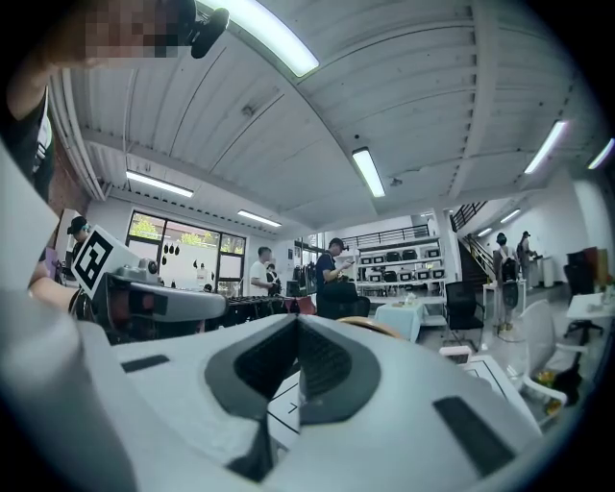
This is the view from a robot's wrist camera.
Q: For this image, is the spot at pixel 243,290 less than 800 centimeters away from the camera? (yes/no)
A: Yes
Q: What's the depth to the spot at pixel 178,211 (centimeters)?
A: 299.8 centimeters
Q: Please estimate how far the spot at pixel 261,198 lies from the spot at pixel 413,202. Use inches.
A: 139.4 inches
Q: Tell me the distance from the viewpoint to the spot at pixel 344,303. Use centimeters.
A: 121.4 centimeters
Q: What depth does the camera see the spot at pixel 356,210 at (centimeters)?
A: 346.7 centimeters
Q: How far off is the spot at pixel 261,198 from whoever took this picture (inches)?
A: 117.0 inches
